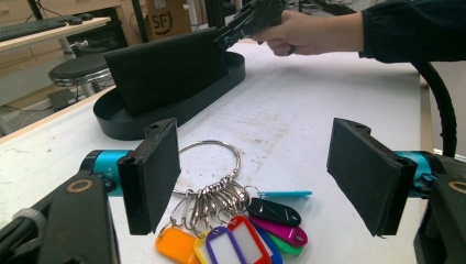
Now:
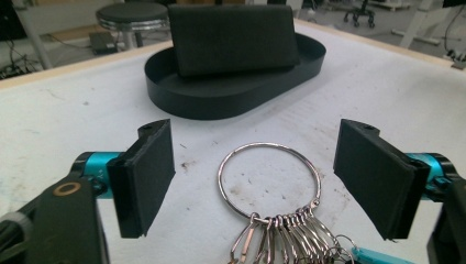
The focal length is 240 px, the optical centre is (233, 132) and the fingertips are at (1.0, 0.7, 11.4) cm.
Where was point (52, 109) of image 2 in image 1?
[19, 162]
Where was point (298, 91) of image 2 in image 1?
[226, 97]
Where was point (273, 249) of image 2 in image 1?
[201, 209]
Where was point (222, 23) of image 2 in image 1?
[154, 58]
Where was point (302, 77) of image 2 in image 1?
[230, 85]
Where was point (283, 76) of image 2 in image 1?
[212, 87]
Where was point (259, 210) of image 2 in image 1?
[194, 188]
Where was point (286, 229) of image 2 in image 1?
[211, 193]
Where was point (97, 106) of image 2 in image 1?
[59, 150]
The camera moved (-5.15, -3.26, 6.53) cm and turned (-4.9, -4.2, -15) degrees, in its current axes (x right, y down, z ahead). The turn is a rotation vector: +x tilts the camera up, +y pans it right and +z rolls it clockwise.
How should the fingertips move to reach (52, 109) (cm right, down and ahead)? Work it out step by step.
Same point in image 1: (19, 162)
Lens distortion: small
Without the rotation = (19, 162) rotated by (4.9, 4.2, 15) degrees = (50, 90)
Shift in y = 90 - 109 = -19 px
Pixels from centre = 90 - 132 = -42 px
Depth = (focal length * move down - pixels from centre * move ahead) / shift = (240 * (-3.26) - (-42) * 6.53) / (-19) = (-782.4 - (-274.26)) / (-19) = -508.14 / (-19) = 26.7 cm
Right of the camera ~ -20.4 cm
Down from the camera ~ -2.5 cm
From the fingertips = (right, down, depth) - fingertips = (-20.4, -2.5, 26.7) - (1.0, 0.7, 11.4) = (-21.4, -3.2, 15.3) cm
Between the fingers? no
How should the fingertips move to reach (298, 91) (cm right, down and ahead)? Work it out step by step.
Same point in image 1: (226, 97)
Lens distortion: small
Without the rotation = (226, 97) rotated by (4.9, 4.2, 15) degrees = (256, 78)
Shift in x = 256 - 298 = -42 px
Pixels from centre = 256 - 233 = 23 px
Depth = (focal length * move right - pixels from centre * move ahead) / shift = (240 * (-5.15) - 23 * 6.53) / (-42) = (-1236 - 150.19) / (-42) = -1386.19 / (-42) = 33.0 cm
Right of the camera = (x - centre x) * depth / focal length = (298 - 233) * 33.0 / 240 = 8.9 cm
Down from the camera = (y - centre y) * depth / focal length = (91 - 132) * 33.0 / 240 = -5.6 cm
From the fingertips = (right, down, depth) - fingertips = (8.9, -5.6, 33.0) - (1.0, 0.7, 11.4) = (7.9, -6.3, 21.6) cm
Between the fingers? no
